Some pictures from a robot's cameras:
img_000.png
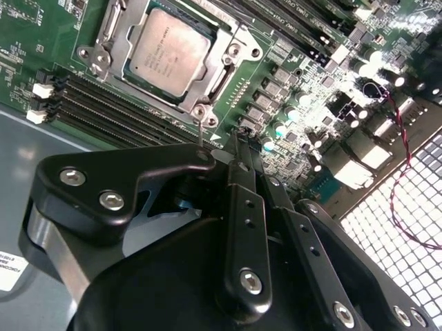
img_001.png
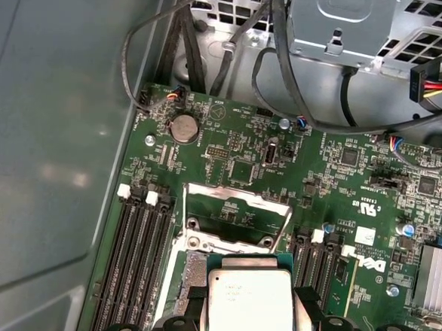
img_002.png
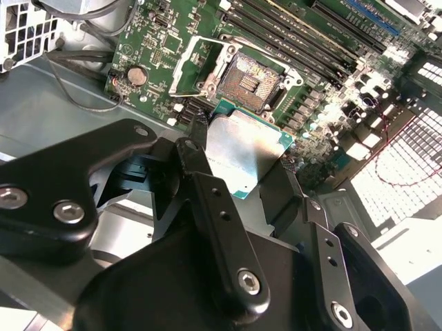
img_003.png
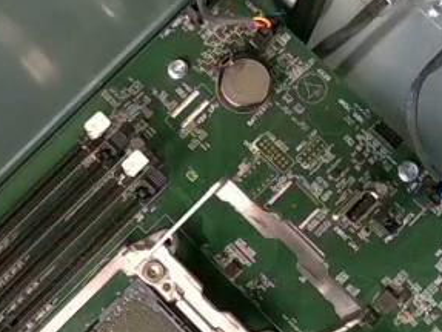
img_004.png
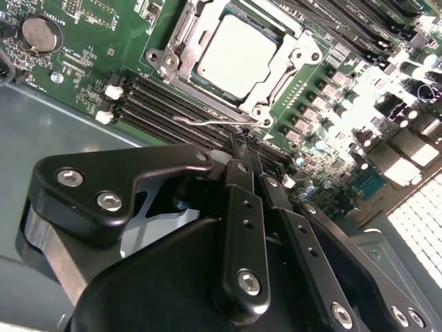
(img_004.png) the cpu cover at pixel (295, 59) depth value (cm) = 18.0
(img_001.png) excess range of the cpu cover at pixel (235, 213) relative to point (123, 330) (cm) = 11.7
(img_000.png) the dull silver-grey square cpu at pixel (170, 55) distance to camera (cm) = 16.7
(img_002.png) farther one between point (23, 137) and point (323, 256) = point (23, 137)
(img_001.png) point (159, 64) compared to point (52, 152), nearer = point (52, 152)
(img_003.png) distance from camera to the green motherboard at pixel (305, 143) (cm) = 25.0
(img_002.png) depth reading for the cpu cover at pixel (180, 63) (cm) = 29.2
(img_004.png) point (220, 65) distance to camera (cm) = 17.9
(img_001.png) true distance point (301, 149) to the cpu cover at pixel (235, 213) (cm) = 6.7
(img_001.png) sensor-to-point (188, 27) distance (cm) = 23.8
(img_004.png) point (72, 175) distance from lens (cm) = 7.4
